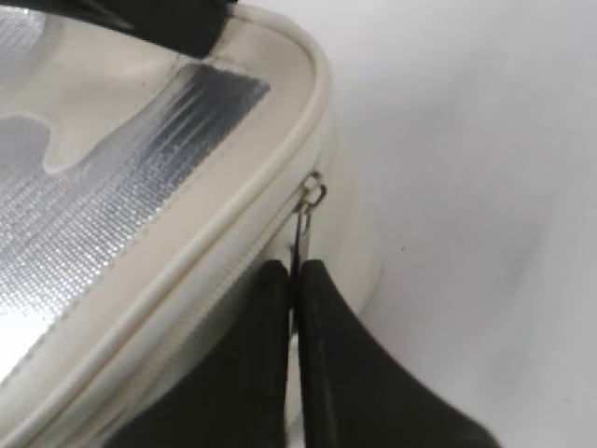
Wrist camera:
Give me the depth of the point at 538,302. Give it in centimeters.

16.5 cm

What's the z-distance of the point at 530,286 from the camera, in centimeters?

16.8 cm

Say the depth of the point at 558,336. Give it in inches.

6.3 in

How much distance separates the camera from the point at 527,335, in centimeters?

16.2 cm

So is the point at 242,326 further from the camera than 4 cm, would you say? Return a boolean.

True

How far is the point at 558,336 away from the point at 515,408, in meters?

0.029 m

